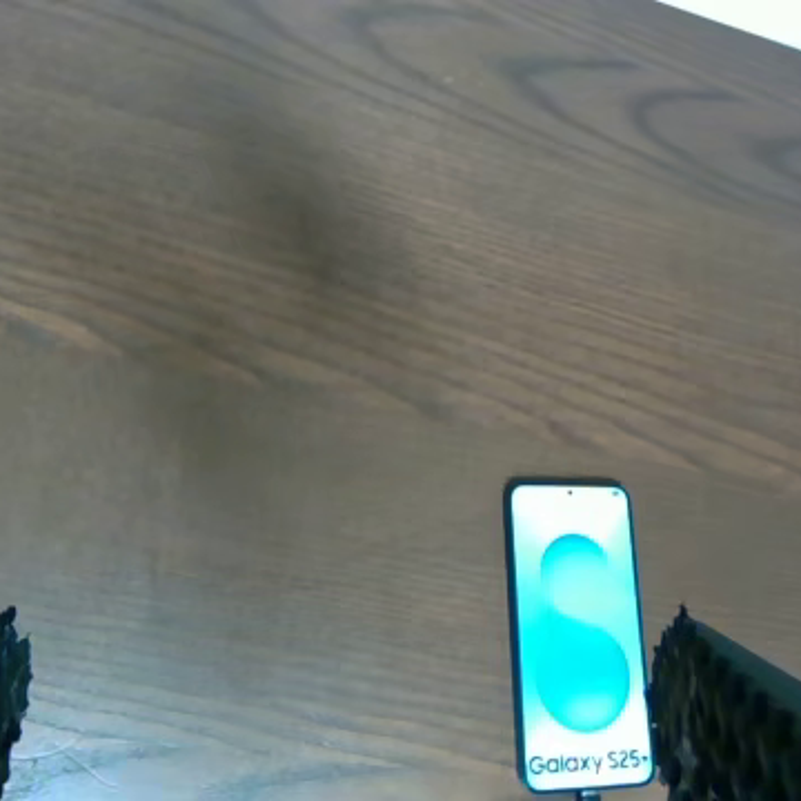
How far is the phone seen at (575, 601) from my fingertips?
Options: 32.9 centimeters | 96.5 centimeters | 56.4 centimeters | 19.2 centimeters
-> 32.9 centimeters
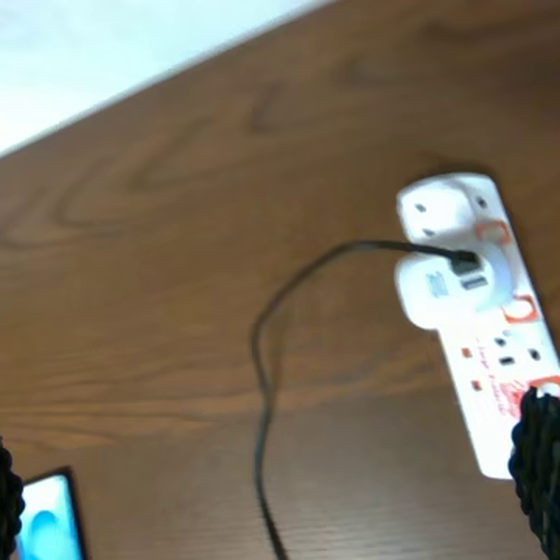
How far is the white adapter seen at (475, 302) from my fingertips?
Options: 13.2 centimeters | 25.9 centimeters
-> 25.9 centimeters
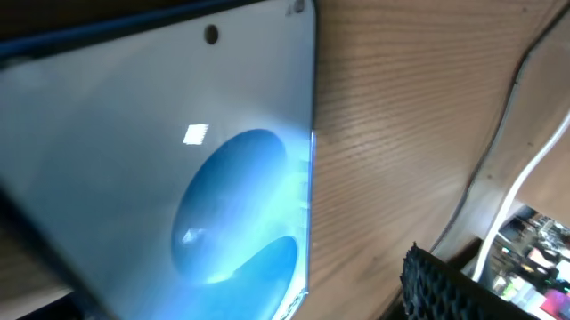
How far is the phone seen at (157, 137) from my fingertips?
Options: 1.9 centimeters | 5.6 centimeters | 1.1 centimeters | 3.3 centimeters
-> 5.6 centimeters
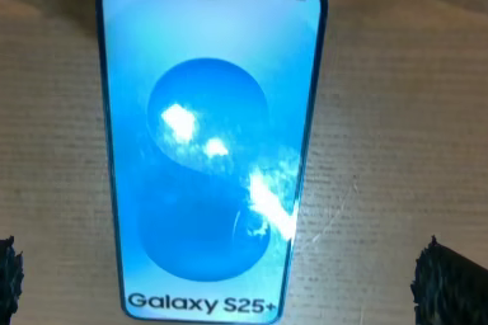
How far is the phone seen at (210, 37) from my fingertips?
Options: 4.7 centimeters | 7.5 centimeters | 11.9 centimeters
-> 7.5 centimeters
